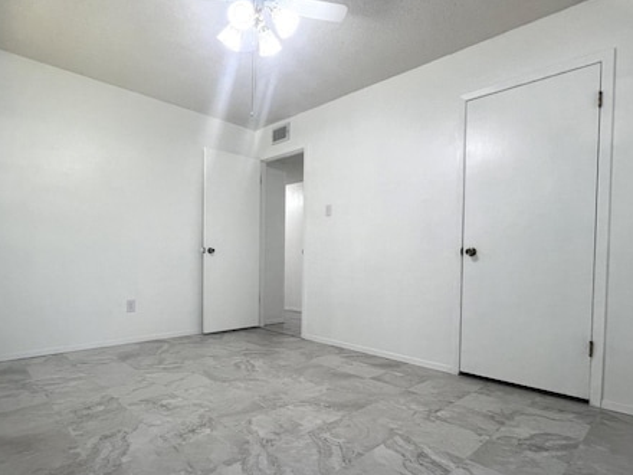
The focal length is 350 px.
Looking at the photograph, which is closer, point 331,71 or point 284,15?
point 284,15

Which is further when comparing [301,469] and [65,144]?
[65,144]

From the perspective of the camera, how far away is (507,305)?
257 cm

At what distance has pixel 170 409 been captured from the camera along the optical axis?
1.83 meters

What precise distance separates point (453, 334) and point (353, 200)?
149 cm

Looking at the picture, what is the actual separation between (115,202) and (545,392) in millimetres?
3811

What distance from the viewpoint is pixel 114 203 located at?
10.6 feet

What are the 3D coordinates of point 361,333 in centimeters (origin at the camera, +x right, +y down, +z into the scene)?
(41, 93, 330)

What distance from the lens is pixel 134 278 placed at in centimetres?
333

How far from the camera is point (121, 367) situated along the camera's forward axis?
249 cm

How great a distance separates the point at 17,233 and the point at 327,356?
2.82 meters

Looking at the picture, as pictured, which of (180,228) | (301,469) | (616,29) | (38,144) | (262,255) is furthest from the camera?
(262,255)

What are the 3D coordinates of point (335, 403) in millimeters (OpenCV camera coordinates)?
(106, 1011, 2034)

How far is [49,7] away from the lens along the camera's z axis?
2267 millimetres

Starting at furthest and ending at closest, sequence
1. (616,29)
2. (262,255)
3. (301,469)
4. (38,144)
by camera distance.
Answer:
(262,255), (38,144), (616,29), (301,469)

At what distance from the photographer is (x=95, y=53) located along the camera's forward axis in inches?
109

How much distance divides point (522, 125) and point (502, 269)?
981 mm

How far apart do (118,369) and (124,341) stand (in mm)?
824

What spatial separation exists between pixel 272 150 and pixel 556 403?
359 centimetres

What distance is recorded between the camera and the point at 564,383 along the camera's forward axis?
232cm

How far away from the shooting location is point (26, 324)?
2636 mm

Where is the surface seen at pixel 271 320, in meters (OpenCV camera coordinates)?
(-0.64, 1.15, 4.59)

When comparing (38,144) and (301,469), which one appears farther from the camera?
(38,144)
